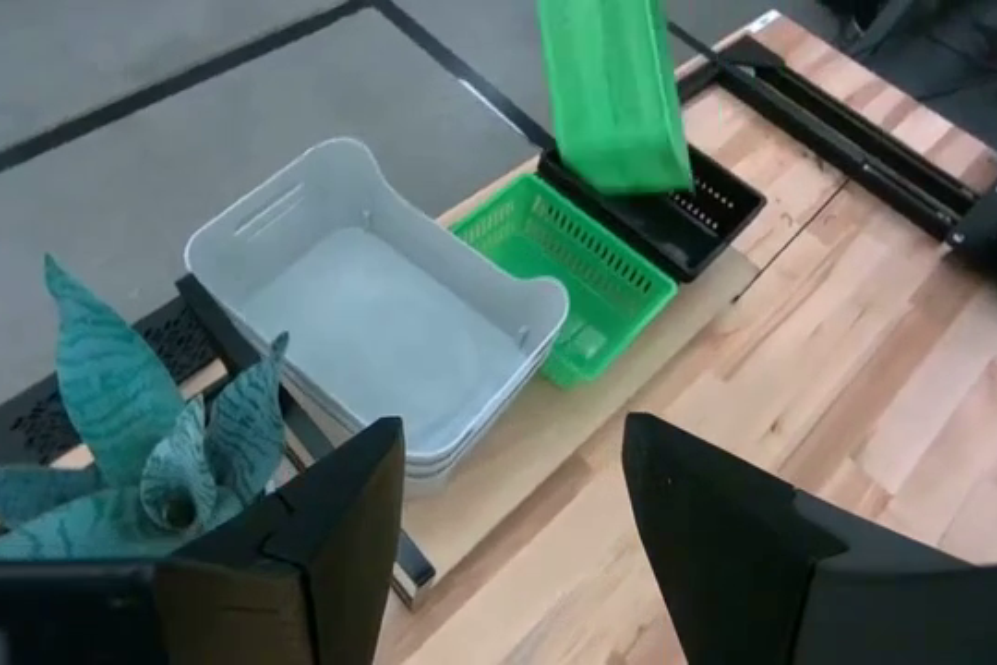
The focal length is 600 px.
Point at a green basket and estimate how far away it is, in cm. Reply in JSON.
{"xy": [606, 37], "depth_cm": 29.9}
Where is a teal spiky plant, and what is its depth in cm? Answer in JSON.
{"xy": [183, 468], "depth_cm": 28.5}
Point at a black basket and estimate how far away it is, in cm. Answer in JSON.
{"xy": [680, 228], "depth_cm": 53.5}
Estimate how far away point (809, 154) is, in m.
0.69
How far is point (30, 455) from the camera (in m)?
0.71
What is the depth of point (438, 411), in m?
0.39
